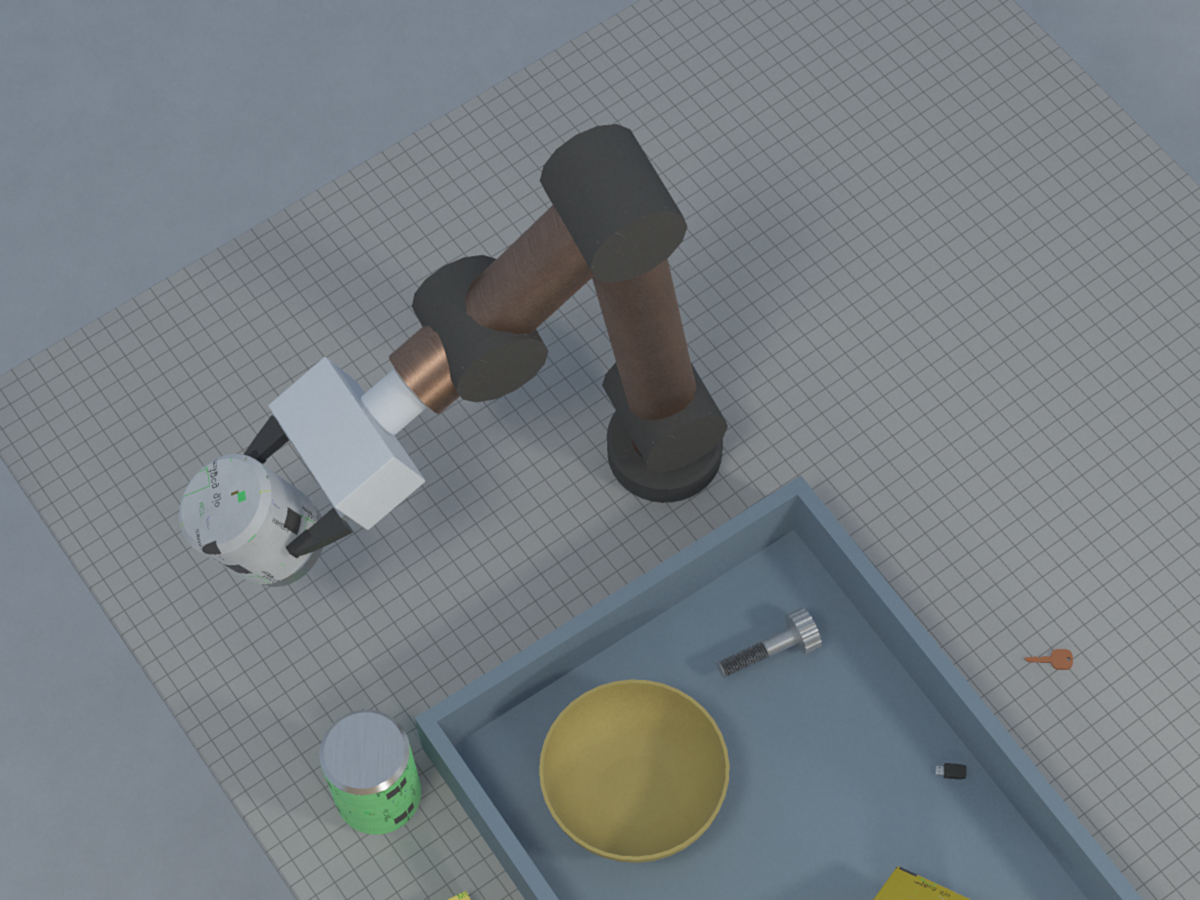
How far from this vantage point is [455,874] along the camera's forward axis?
6.628ft

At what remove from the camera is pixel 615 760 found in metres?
2.06

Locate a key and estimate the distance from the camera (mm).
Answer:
(1055, 659), 2092 mm

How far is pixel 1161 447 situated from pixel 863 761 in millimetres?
416

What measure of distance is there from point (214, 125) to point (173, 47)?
14.5 cm

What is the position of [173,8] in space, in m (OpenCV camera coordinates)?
(-0.585, -0.606, 3.286)

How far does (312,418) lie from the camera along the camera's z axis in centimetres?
192.4

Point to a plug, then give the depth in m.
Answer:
(951, 771), 2.040 m

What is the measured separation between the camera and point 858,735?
2065 millimetres

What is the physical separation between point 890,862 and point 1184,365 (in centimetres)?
56.3

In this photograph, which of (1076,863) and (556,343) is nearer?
(1076,863)

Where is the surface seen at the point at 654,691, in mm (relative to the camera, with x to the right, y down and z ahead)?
(46, 205, 2036)

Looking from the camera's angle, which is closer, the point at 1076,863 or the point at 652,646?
the point at 1076,863

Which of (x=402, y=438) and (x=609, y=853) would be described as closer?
(x=609, y=853)

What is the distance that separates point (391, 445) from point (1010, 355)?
64.7 centimetres

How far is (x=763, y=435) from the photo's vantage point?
7.233 feet

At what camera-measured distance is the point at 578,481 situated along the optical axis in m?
2.19

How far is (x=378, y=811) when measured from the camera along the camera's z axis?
1983 millimetres

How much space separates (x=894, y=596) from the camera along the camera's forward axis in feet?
6.71
